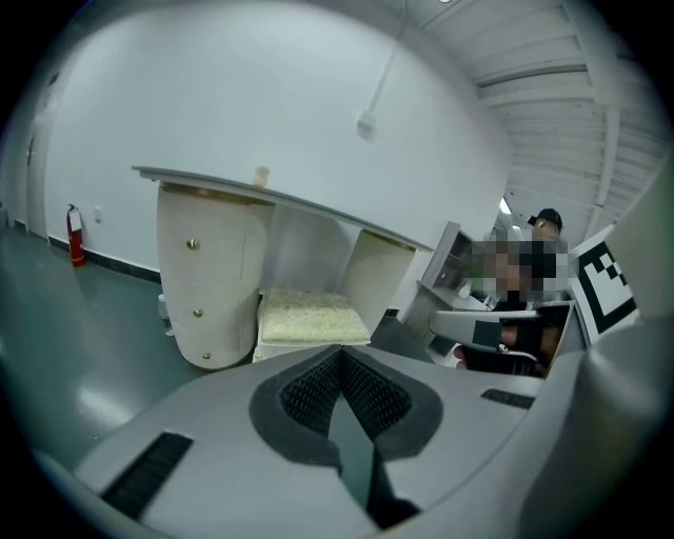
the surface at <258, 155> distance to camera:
66.2 centimetres
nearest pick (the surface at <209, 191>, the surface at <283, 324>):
the surface at <209, 191>
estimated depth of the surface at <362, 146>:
78.6 centimetres
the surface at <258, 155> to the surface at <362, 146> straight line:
57.6 centimetres
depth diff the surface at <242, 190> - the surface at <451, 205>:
-85.8 centimetres
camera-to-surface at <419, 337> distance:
127.4 centimetres
